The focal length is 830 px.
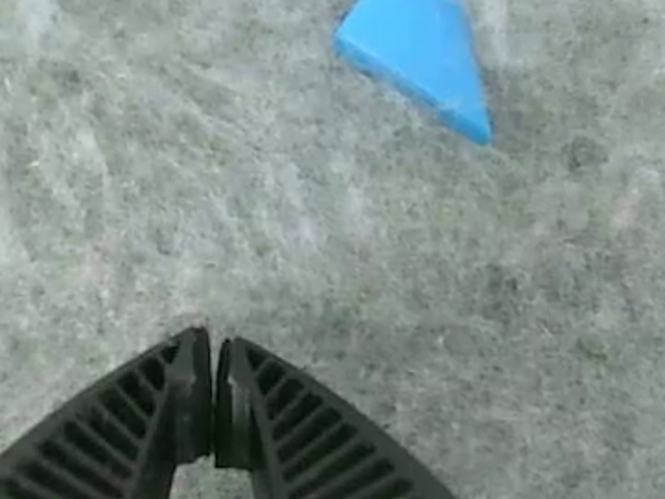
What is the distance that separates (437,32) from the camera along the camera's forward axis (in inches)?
6.35

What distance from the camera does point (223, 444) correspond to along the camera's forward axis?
0.124 metres

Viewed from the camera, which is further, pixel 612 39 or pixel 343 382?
pixel 612 39

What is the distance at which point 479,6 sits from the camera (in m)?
0.169

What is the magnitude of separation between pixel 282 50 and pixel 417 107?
1.13 inches

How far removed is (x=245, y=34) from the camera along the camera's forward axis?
0.157 m

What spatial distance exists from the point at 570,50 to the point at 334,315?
7.4cm

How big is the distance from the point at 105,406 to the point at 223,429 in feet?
0.064

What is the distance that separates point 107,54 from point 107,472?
8.3 centimetres

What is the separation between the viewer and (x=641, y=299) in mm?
171

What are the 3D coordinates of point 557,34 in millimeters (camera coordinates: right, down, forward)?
(46, -44, 173)

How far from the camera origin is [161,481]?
0.109 meters

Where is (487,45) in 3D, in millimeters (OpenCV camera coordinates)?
(31, -41, 169)

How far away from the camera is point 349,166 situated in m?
0.159

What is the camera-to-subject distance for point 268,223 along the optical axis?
0.154 metres

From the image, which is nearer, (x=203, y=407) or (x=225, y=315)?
(x=203, y=407)

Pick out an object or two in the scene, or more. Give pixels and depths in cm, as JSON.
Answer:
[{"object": "small light blue triangle", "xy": [424, 30], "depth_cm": 16.1}]

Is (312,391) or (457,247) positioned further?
(457,247)
